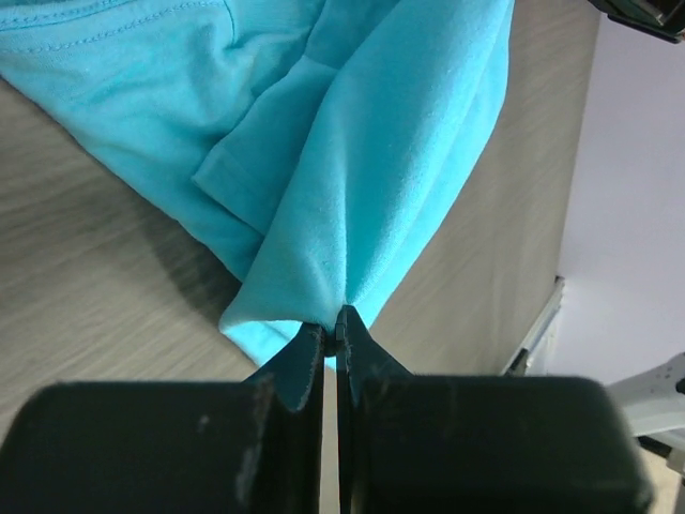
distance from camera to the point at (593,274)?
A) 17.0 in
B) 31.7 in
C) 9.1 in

B) 31.7 in

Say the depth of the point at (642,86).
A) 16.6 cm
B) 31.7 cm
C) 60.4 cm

C) 60.4 cm

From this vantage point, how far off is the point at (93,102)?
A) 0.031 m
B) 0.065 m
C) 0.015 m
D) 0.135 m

D) 0.135 m

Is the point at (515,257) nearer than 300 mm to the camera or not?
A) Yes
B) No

B) No

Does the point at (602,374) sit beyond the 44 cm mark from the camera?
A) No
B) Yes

B) Yes

